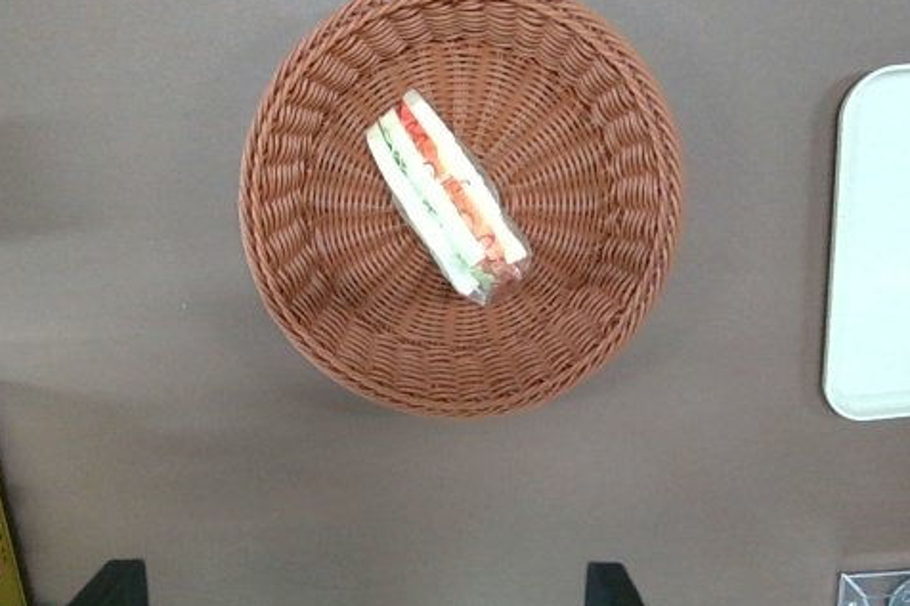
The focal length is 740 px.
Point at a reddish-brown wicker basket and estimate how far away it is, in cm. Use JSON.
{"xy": [547, 96], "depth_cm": 50.9}
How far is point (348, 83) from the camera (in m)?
0.503
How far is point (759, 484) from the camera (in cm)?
60.9
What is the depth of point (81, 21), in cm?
50.6
